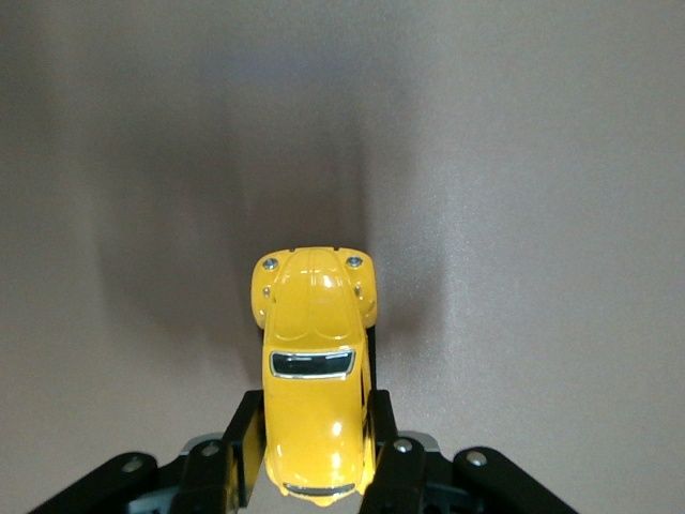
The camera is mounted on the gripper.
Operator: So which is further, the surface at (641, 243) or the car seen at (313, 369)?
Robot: surface at (641, 243)
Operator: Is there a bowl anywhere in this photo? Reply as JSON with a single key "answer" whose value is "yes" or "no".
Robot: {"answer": "no"}
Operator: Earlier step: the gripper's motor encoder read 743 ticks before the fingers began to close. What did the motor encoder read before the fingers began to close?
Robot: 743 ticks
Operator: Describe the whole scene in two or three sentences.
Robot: A shiny yellow toy car with a rounded body is seen from above, between two black gripper fingers at the bottom of the view. Behind it is a plain grey surface with soft, dark shadows. Nothing else is lying on the surface.
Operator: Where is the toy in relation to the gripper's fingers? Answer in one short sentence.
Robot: The toy car is between the two gripper fingers.
